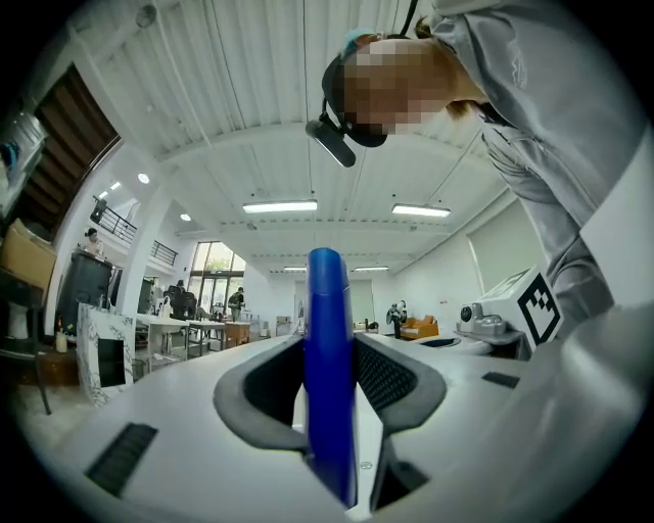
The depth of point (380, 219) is 122 in.
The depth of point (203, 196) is 86 in.
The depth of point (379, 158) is 70 in.
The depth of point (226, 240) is 131 in.
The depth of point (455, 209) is 104 in.
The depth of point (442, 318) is 144 in.
